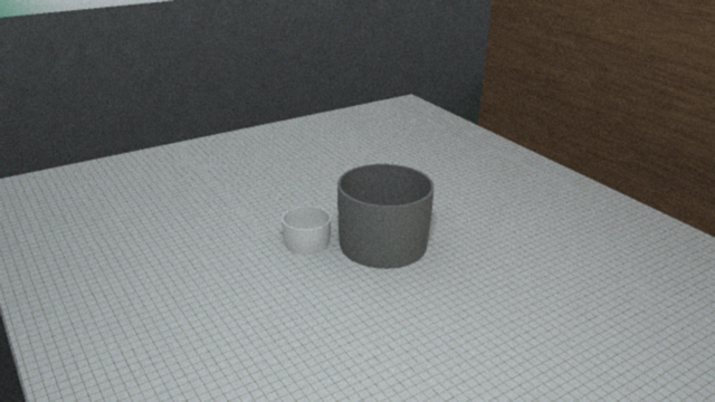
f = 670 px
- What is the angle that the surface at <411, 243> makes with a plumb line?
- 3 degrees.
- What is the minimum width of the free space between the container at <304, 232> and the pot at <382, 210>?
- 8 mm.
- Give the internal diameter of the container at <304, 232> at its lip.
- 49 mm.
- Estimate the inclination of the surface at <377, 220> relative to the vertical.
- 1 degree.
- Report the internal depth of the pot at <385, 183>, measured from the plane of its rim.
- 66 mm.
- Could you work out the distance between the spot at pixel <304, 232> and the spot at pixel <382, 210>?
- 92 mm.
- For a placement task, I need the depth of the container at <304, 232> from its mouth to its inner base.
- 30 mm.
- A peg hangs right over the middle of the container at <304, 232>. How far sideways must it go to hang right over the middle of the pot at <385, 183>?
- 83 mm.
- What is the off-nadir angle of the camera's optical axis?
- 62 degrees.
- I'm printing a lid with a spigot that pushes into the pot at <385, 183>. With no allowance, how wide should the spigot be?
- 95 mm.
